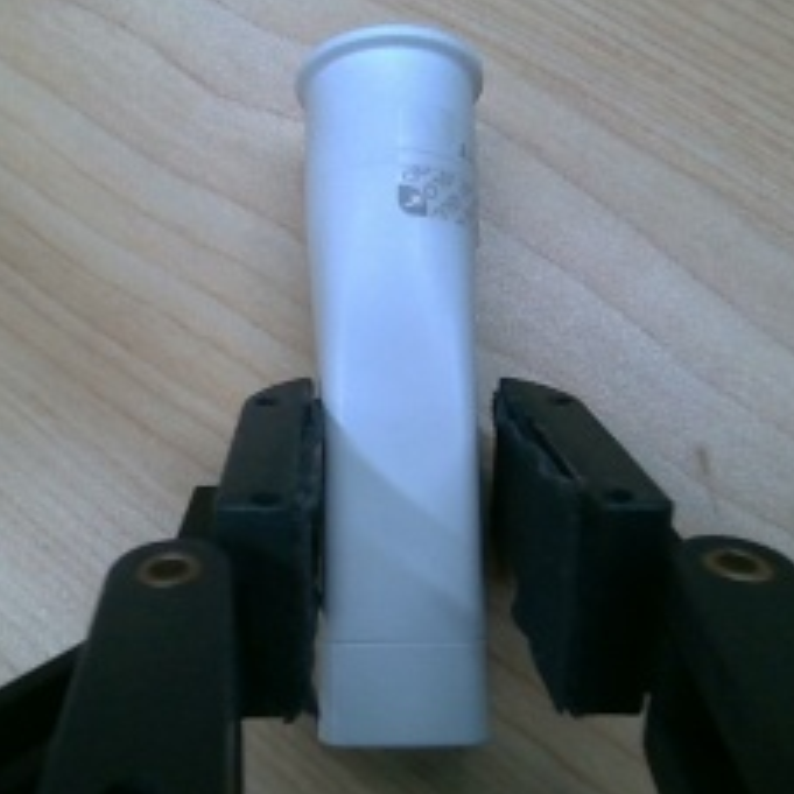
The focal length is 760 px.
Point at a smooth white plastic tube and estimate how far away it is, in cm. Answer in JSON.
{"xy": [390, 78], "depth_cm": 9.8}
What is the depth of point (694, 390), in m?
0.115
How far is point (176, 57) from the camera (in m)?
0.127
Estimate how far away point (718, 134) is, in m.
0.124
